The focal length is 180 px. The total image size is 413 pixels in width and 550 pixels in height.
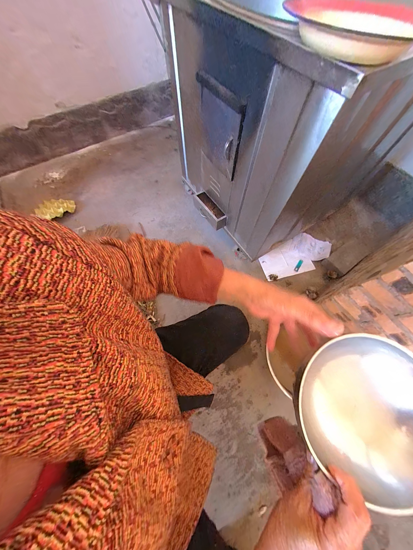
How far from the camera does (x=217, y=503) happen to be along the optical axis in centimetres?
57.8

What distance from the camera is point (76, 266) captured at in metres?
0.170

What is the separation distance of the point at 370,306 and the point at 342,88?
0.570 meters

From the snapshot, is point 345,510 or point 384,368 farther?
point 384,368

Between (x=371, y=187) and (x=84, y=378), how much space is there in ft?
4.923

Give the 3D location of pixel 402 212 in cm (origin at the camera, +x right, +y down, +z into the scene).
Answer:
(109.2, -34.6, 98.8)

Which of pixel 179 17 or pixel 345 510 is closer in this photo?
pixel 345 510

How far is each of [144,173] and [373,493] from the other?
1454mm

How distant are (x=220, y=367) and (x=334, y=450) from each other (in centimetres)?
57.2

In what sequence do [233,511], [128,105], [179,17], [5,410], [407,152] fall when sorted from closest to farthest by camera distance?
[5,410]
[179,17]
[233,511]
[407,152]
[128,105]

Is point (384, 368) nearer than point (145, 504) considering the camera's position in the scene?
No

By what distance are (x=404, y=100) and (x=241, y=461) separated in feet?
3.783

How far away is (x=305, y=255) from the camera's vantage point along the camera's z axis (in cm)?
95.7

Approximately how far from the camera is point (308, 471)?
0.213 meters

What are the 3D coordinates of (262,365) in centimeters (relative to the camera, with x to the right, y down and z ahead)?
(23.2, 37.3, 73.3)

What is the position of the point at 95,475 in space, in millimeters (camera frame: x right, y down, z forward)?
(-82, 148, 131)

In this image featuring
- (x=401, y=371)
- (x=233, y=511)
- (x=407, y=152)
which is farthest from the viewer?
(x=407, y=152)

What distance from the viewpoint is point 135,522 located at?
0.155 m

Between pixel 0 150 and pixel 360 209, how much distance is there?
85.26 inches

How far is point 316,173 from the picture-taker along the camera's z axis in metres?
0.527

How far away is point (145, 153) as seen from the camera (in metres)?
1.225

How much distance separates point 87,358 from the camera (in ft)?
0.492

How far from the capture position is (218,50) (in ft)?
1.504
